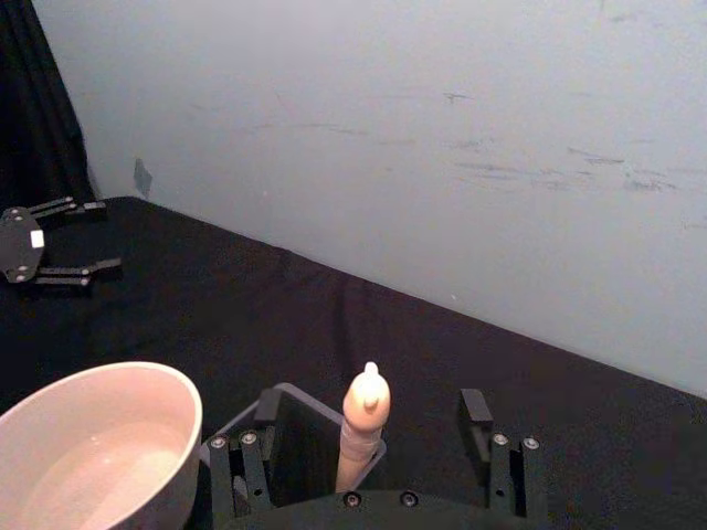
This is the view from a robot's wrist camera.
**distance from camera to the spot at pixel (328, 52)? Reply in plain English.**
Along the camera's viewing axis, the spot at pixel (328, 52) is 439 millimetres out.

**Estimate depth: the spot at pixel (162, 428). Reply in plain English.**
In camera coordinates, the spot at pixel (162, 428) has a depth of 307 millimetres.

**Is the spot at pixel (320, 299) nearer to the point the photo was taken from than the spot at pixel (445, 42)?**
no

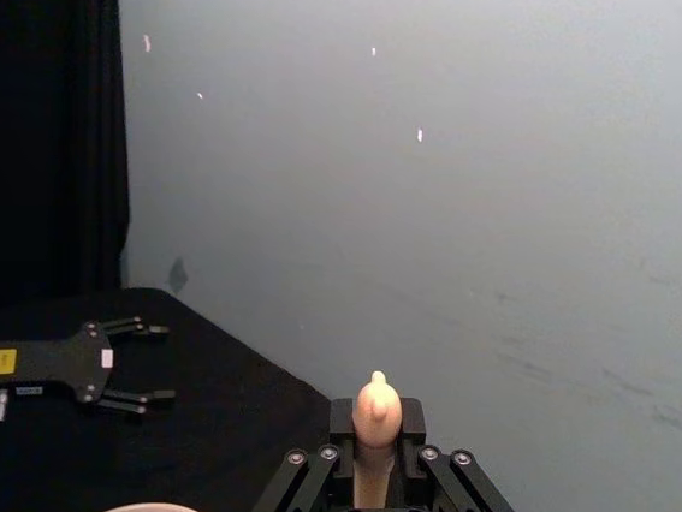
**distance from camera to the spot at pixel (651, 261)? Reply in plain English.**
Along the camera's viewing axis, the spot at pixel (651, 261) is 368 millimetres out.

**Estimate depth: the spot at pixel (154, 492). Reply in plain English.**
In camera coordinates, the spot at pixel (154, 492) has a depth of 444 millimetres.

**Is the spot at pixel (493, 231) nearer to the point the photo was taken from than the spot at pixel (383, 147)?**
yes

